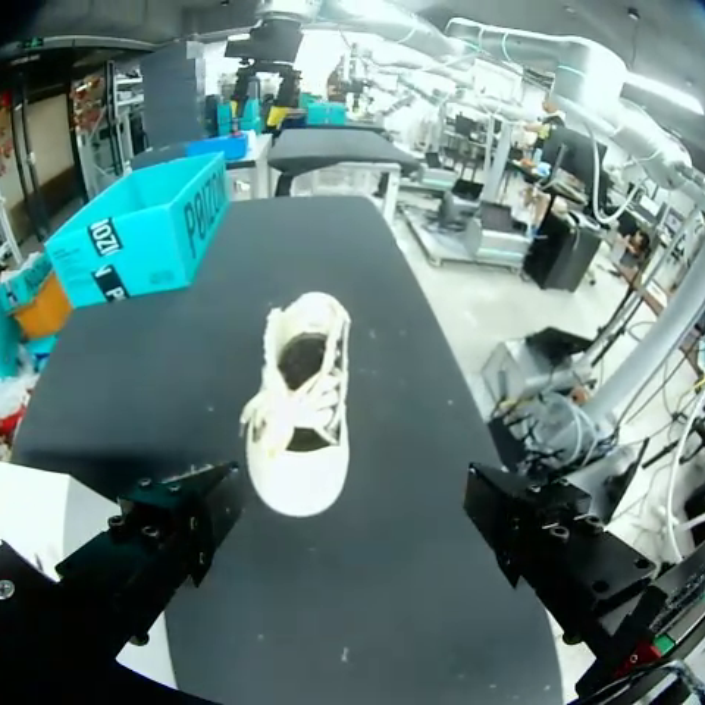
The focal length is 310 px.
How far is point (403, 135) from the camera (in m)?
3.200
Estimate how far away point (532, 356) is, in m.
1.044
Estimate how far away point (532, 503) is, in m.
0.067
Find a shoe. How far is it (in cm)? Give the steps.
Pixel: (298, 419)
Endpoints: (246, 403), (346, 405)
Size in the image = √((346 - 246)² + (405 - 403)²) = 100 px
True size ≈ 8.9 cm
Depth = focal length × true size / size in the image = 310 × 8.9 / 100 = 27.6 cm
